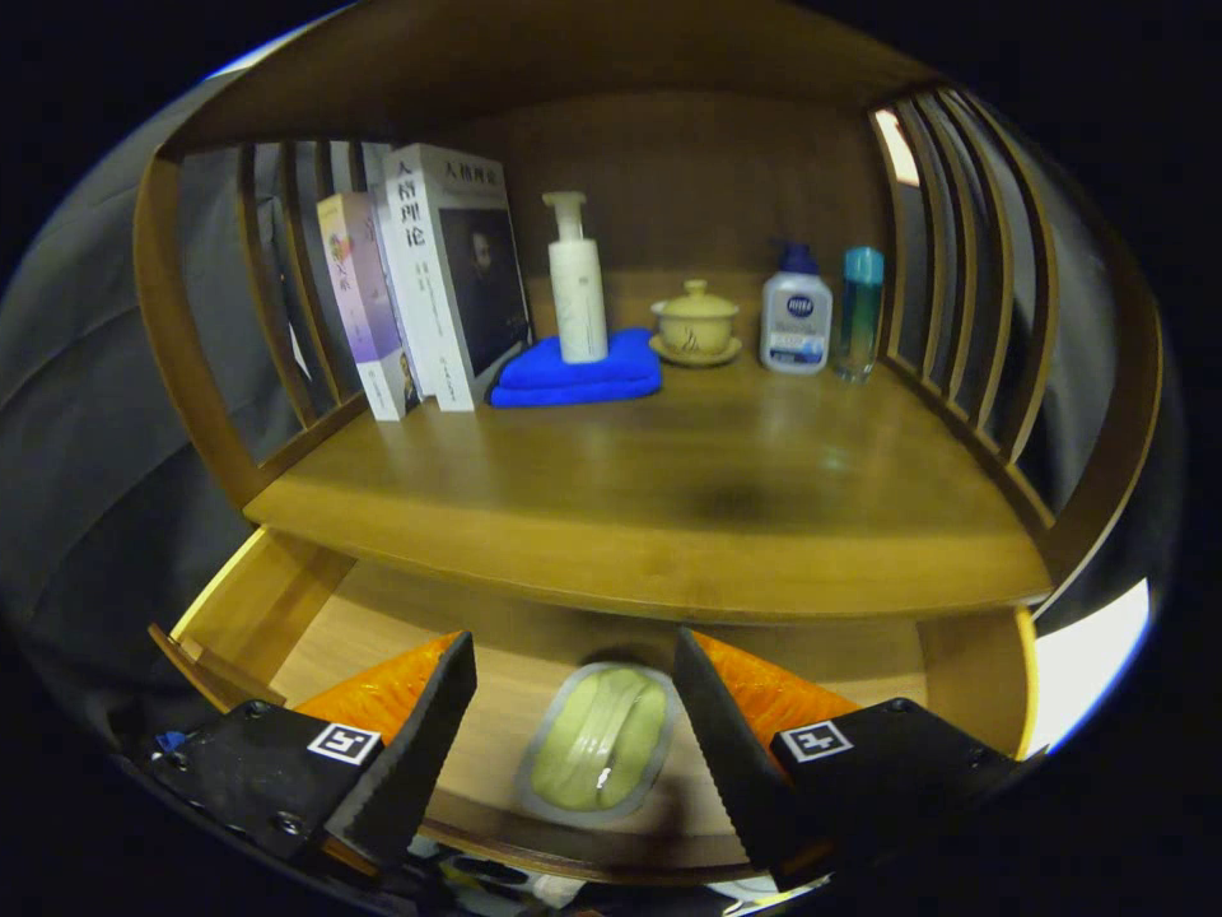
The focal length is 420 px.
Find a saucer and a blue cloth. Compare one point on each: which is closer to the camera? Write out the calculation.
Saucer: pixel (670, 354), depth ≈ 35.4 cm
Blue cloth: pixel (540, 380), depth ≈ 32.1 cm
Depths: 32.1 < 35.4
Closer: blue cloth
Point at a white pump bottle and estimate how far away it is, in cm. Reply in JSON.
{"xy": [574, 256], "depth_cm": 30.4}
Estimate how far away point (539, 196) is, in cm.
34.8
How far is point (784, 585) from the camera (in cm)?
15.2
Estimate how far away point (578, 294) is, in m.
0.324
